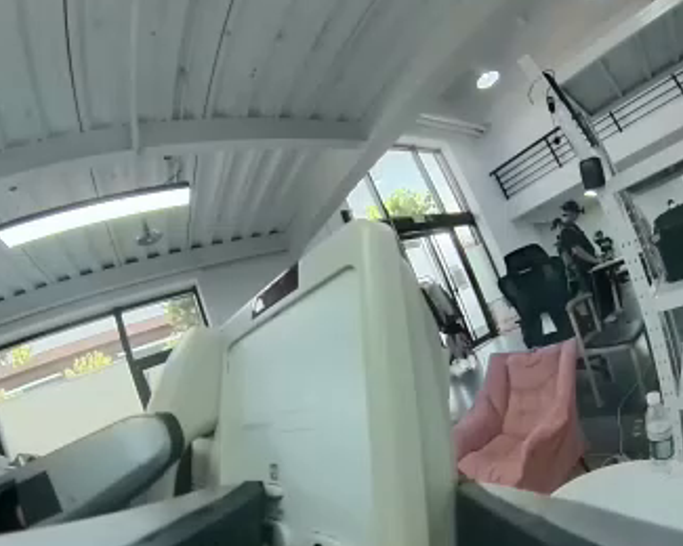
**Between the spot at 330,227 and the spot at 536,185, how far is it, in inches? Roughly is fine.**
Approximately 201 in.

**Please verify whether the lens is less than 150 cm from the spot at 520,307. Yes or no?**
No.

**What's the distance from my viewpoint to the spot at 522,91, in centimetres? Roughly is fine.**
Approximately 605 cm.

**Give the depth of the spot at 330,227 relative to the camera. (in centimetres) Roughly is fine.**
Approximately 459 cm.

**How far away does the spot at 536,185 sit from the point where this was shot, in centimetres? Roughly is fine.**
Approximately 649 cm.

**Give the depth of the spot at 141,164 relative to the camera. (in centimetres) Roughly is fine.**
Approximately 198 cm.

